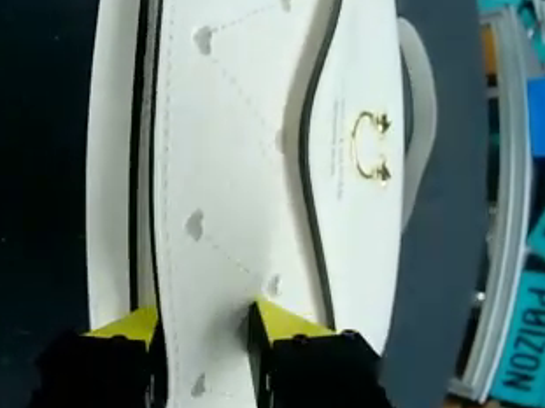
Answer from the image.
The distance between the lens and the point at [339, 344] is 8 centimeters.
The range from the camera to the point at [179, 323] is 9 centimeters.
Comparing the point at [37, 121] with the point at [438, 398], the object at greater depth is the point at [438, 398].
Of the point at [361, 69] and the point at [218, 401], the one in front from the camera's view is the point at [218, 401].
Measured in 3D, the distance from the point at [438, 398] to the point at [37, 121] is 52 centimeters.
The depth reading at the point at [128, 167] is 13 centimeters.
